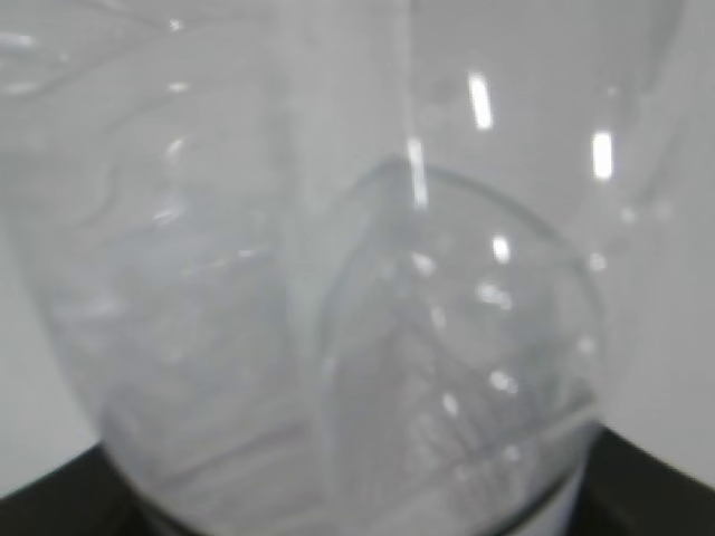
Between the spot at (6,417) and the spot at (642,373), the one that lies farther from the camera is the spot at (6,417).
Looking through the camera, the spot at (28,424) is about 357 mm away.
By my estimate, the spot at (19,334) is 353 mm from the camera.
The spot at (30,324) is at a depth of 359 mm.
The estimated depth of the spot at (34,371) from the camera is 366 mm.
